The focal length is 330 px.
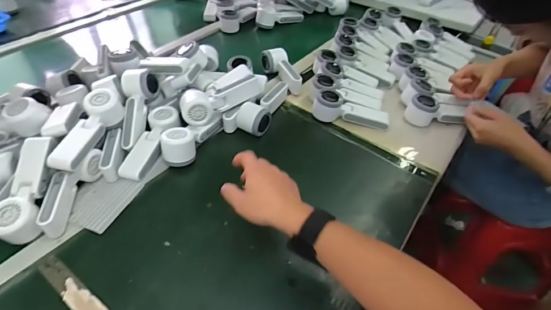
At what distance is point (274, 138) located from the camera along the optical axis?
2.389 feet

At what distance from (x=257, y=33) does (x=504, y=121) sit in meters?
0.735

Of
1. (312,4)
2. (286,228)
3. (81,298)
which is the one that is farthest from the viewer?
(312,4)

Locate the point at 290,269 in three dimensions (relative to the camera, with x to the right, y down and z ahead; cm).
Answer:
(2.2, 16.9, 49.1)

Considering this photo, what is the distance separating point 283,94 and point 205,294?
457 millimetres

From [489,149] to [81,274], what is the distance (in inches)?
33.45

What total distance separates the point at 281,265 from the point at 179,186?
0.734 ft

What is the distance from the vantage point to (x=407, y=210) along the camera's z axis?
2.005 feet

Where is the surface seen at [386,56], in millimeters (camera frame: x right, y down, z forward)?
(304, -271, 908)

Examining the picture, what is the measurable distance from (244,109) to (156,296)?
0.364 m

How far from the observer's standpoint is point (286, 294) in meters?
0.463

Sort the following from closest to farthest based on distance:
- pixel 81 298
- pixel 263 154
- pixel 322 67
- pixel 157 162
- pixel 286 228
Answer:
pixel 286 228 → pixel 81 298 → pixel 157 162 → pixel 263 154 → pixel 322 67

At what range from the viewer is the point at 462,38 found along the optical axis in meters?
1.041

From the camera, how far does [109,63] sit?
0.699 metres

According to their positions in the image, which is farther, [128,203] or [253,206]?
[128,203]

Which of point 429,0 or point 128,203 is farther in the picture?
point 429,0

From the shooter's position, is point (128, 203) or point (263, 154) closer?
point (128, 203)

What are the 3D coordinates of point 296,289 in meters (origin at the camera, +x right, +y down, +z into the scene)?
(0.030, 0.191, 0.470)

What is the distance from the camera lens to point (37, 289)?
0.440 meters

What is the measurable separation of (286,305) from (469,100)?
0.581m

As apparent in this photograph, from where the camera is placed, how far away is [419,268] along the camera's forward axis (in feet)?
1.114

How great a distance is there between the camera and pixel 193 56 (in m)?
0.754

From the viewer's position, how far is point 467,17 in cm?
112.5
